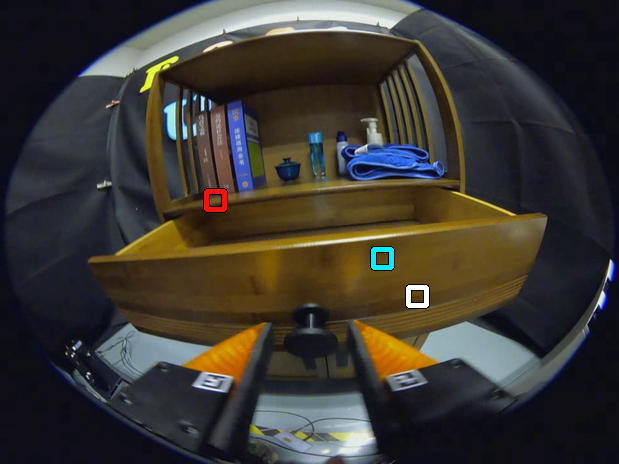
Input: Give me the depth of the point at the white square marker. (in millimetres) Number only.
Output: 146
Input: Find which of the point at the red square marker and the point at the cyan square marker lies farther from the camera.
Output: point at the red square marker
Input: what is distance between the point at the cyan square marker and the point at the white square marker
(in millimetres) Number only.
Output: 54
